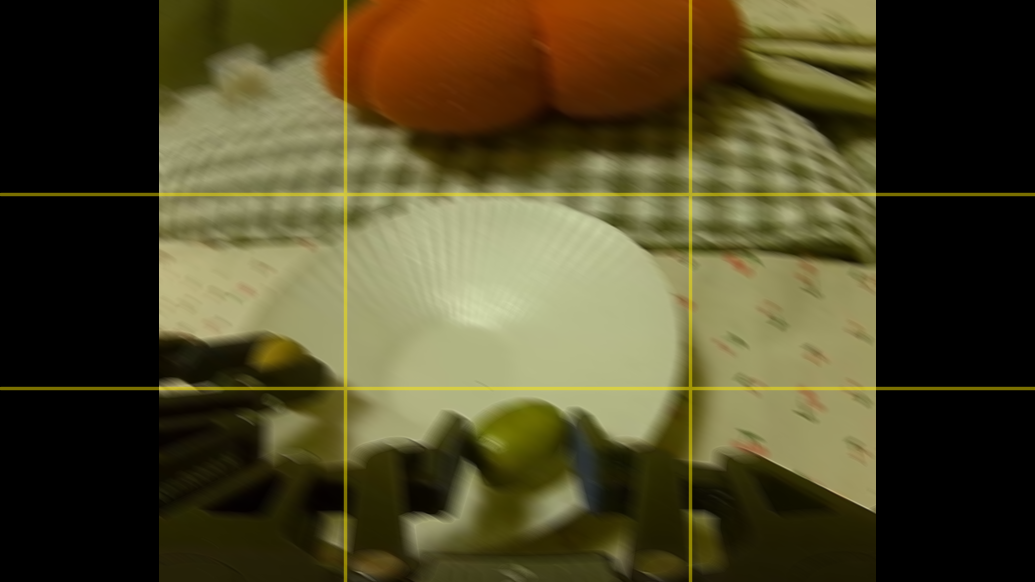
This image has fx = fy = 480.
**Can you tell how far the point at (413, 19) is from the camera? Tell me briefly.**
I'd estimate 11.4 in.

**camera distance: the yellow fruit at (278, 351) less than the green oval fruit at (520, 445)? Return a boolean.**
false

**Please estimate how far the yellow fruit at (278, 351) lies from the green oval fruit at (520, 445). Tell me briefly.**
Looks like 4.6 in.

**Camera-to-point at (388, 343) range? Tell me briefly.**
Around 9.7 in.

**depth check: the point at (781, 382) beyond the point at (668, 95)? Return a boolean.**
false

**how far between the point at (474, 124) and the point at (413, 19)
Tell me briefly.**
Around 3.6 in.

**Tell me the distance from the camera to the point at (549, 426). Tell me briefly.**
About 5.2 in from the camera.

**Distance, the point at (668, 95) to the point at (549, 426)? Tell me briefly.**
roughly 9.5 in

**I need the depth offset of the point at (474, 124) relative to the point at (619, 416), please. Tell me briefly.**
About 4.9 in.

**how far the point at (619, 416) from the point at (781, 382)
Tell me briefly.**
The distance is about 3.8 in.

